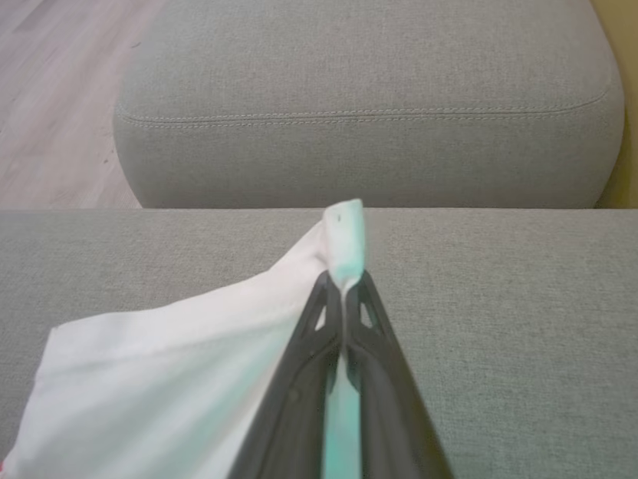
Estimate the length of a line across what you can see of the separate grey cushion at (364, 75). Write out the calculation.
Physical size ≈ 49.9 cm
Opposite edges: (125, 75), (619, 75)
Size in the image = 619 − 125 = 494 px
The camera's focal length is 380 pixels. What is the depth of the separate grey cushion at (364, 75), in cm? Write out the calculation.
Distance from the camera = focal length × physical size ÷ size in the image = 380 × 49.9 ÷ 494 = 38.4 cm
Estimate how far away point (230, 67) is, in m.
0.39
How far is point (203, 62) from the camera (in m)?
0.40
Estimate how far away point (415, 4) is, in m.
0.40
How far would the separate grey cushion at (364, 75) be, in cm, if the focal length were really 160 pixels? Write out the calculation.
Distance from the camera = focal length × physical size ÷ size in the image = 160 × 49.9 ÷ 494 = 16.2 cm
